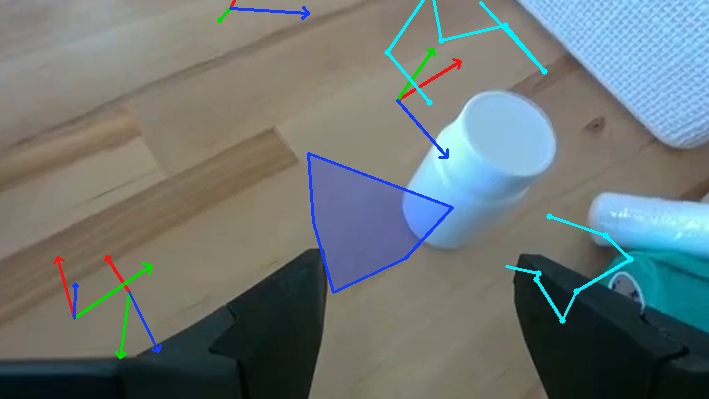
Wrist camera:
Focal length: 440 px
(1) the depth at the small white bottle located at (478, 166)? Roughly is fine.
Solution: About 14 centimeters.
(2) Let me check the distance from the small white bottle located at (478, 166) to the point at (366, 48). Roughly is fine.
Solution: About 13 centimeters.
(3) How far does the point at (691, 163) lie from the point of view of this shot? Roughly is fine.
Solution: The depth is 25 centimeters.
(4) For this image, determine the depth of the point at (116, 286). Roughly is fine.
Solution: The depth is 18 centimeters.
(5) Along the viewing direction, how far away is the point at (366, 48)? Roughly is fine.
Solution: The camera is 25 centimeters from the point at (366, 48).
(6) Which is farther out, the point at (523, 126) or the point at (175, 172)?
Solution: Farther: the point at (175, 172)
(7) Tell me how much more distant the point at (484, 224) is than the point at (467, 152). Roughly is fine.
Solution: About 3 centimeters.
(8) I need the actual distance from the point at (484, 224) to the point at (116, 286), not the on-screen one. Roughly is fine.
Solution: Looks like 15 centimeters.
